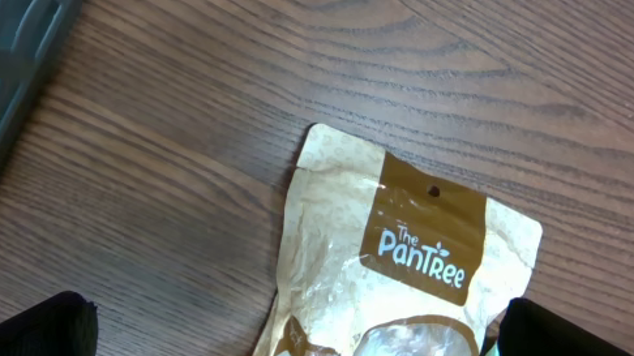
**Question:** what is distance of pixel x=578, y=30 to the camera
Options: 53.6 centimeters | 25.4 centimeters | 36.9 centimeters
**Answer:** 25.4 centimeters

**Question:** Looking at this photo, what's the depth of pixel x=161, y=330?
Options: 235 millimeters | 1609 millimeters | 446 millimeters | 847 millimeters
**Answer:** 235 millimeters

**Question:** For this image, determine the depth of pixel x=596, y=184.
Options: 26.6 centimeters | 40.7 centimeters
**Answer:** 26.6 centimeters

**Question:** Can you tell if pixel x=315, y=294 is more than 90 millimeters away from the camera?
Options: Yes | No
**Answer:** Yes

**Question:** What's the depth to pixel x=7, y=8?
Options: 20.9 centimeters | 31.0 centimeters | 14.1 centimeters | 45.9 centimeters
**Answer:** 14.1 centimeters

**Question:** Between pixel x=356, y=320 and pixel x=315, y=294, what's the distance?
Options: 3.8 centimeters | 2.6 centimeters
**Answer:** 2.6 centimeters

